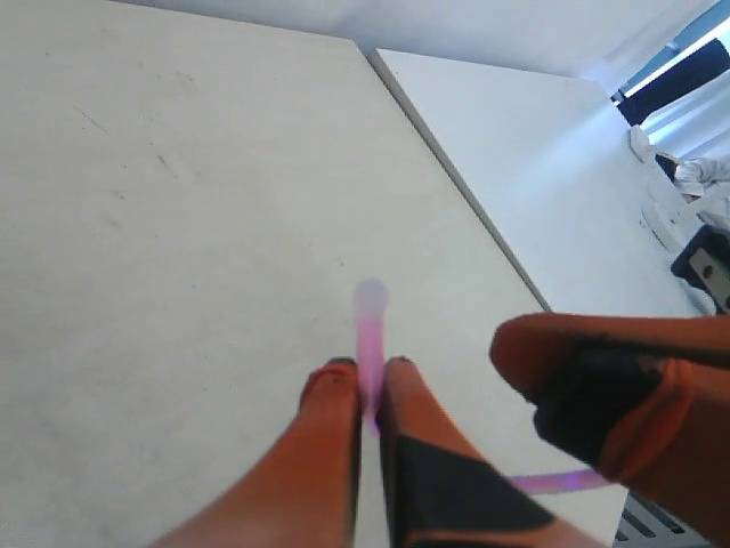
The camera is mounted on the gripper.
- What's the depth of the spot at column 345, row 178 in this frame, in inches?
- 24.3 in
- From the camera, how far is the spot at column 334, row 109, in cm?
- 69.0 cm
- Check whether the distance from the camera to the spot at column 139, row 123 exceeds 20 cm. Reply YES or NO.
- YES
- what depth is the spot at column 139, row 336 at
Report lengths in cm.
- 36.2 cm
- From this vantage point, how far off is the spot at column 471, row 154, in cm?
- 84.8 cm
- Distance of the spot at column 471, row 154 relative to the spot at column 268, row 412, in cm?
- 57.5 cm
